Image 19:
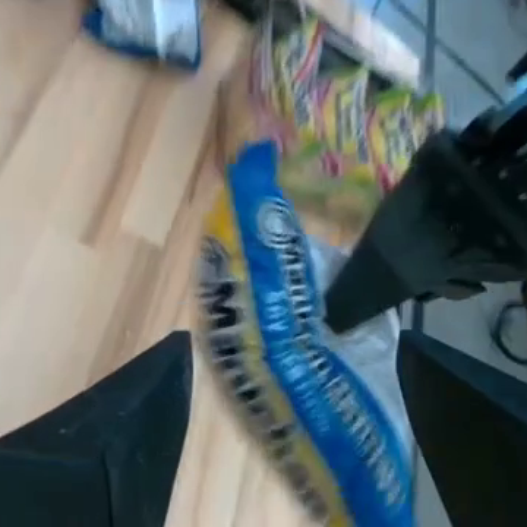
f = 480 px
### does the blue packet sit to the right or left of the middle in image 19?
Left

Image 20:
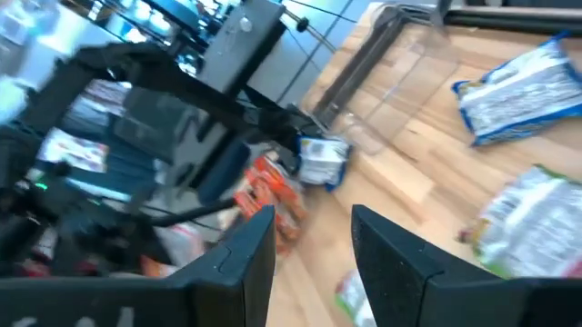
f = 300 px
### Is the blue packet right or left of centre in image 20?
Right

